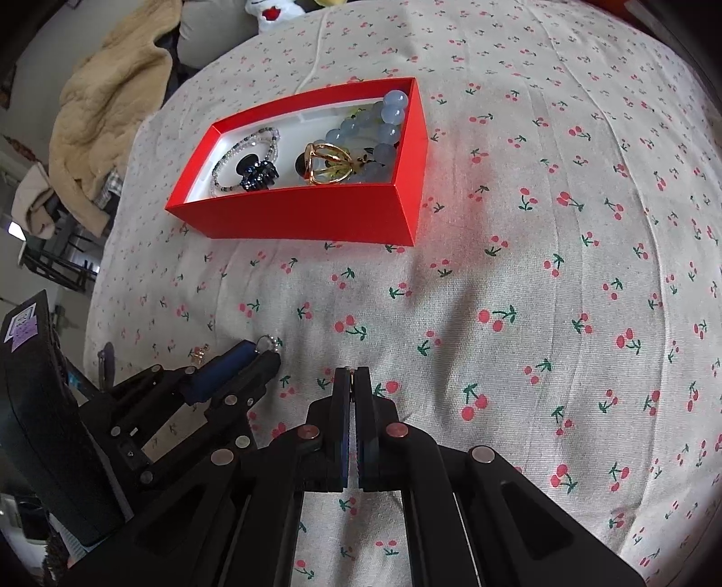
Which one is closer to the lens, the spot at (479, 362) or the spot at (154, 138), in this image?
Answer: spot at (479, 362)
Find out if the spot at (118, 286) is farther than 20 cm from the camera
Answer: Yes
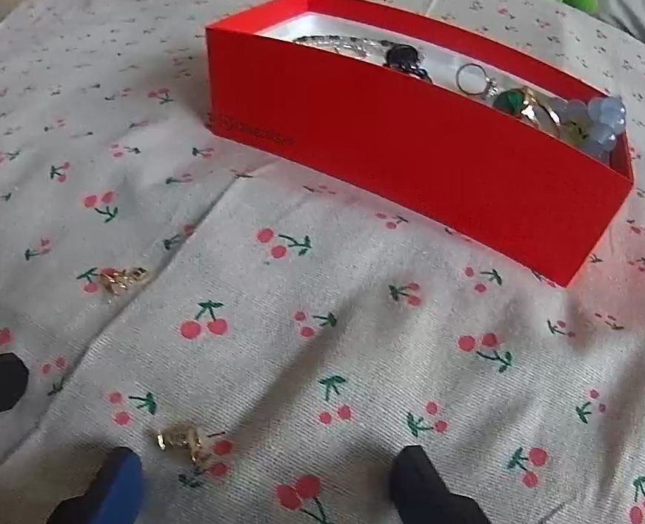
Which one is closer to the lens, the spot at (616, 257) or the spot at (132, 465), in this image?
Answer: spot at (132, 465)
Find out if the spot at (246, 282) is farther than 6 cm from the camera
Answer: Yes
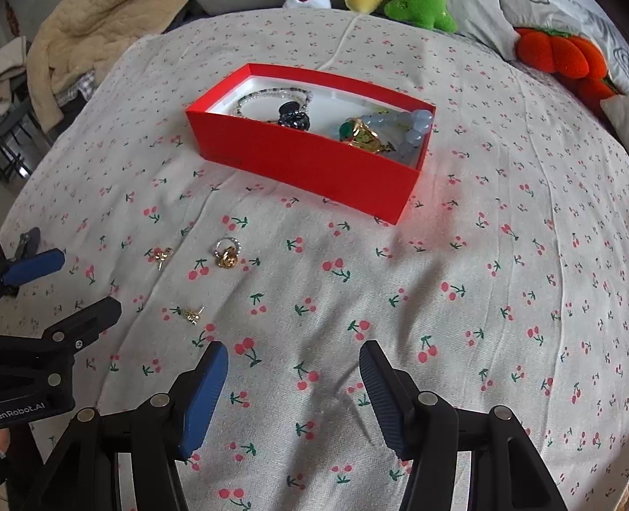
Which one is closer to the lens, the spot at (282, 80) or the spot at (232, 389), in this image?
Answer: spot at (232, 389)
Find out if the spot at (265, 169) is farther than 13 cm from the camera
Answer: Yes
